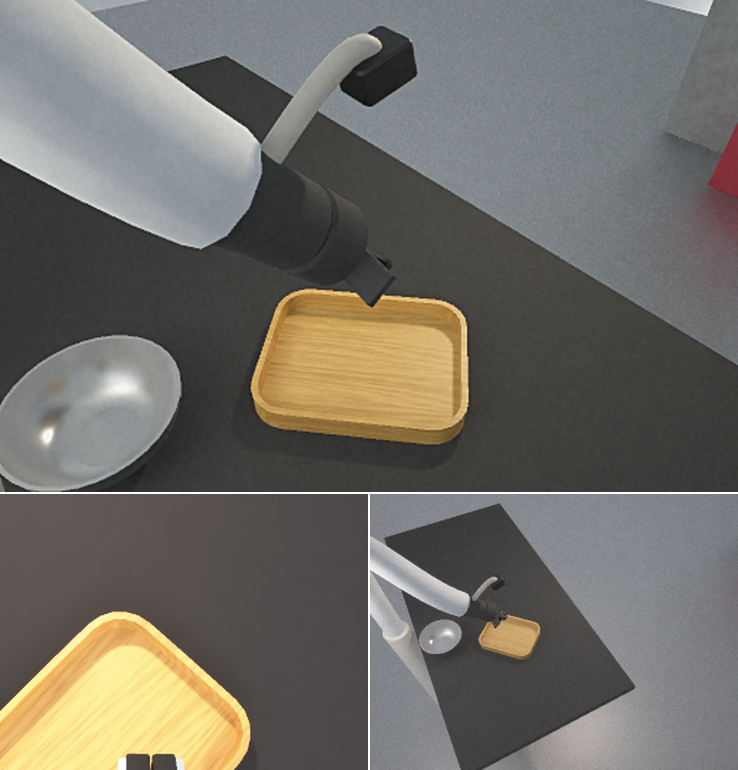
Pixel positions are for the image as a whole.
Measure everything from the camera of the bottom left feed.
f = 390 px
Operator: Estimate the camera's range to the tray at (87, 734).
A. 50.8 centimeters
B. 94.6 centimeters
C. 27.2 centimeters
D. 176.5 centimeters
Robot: C.
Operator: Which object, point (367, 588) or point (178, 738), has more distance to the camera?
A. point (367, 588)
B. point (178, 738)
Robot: A.
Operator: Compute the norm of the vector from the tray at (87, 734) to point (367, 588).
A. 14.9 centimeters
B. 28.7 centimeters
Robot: B.
